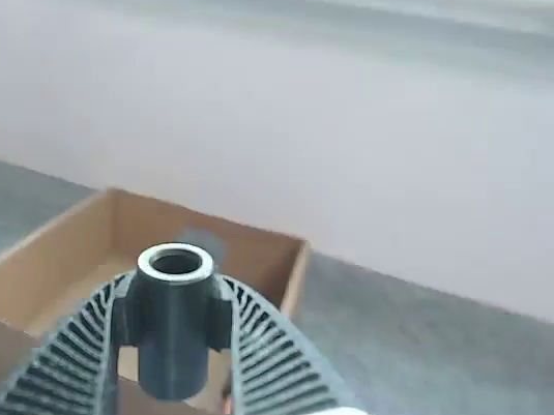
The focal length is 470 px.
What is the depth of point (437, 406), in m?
0.32
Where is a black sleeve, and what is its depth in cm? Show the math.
Location: (173, 313)
Edge pixels: (176, 243), (176, 399)
Apparent size = 399 − 243 = 156 px
Actual size ≈ 3.8 cm
Depth = focal length × actual size ÷ apparent size = 470 × 3.8 ÷ 156 = 11.4 cm
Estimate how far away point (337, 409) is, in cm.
7.8
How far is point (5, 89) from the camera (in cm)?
57.9
